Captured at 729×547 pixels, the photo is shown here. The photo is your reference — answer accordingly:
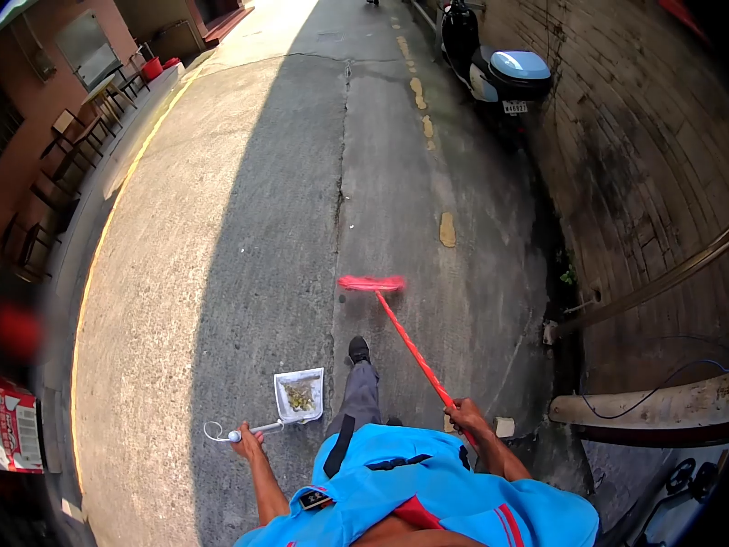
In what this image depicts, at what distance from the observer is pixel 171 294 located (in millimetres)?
1542

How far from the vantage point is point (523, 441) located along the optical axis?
1147 millimetres

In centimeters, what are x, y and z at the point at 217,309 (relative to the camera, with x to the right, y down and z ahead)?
(-88.2, 21.9, 151.3)

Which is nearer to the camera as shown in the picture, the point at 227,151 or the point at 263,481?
the point at 263,481

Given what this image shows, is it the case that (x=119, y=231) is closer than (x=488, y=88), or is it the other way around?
(x=488, y=88)

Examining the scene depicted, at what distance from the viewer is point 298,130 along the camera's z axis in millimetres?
1997

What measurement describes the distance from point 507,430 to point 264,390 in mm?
1293

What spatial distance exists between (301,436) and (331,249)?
3.439ft

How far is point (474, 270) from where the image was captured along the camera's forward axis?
1.538 m

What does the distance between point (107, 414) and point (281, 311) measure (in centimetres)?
164.9

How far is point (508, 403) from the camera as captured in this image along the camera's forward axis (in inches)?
47.64

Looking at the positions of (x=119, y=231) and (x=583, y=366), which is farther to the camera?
(x=119, y=231)

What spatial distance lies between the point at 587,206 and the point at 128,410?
309.2 centimetres

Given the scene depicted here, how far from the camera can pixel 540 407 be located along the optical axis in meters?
1.204

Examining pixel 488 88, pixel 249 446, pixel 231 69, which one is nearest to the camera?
pixel 249 446

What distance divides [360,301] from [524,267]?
39.95 inches

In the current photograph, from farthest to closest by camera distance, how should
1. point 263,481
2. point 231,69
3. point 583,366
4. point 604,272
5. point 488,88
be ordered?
1. point 231,69
2. point 488,88
3. point 583,366
4. point 604,272
5. point 263,481

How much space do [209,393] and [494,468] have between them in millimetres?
1479

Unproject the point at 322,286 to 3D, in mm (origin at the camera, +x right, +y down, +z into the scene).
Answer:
(-230, 73, 1546)

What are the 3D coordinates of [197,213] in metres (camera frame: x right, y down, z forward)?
(-1.228, -0.439, 1.768)

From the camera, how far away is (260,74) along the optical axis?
2442mm

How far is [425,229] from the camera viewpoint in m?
1.623

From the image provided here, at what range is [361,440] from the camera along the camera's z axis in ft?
1.802
